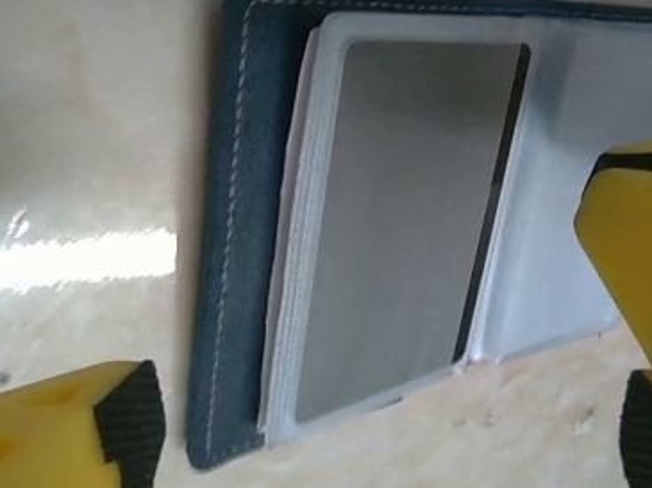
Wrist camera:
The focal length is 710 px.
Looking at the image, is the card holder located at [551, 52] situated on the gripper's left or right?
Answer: Right
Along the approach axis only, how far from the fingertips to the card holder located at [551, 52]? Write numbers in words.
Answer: Nine centimetres
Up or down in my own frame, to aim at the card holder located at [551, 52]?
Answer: Up
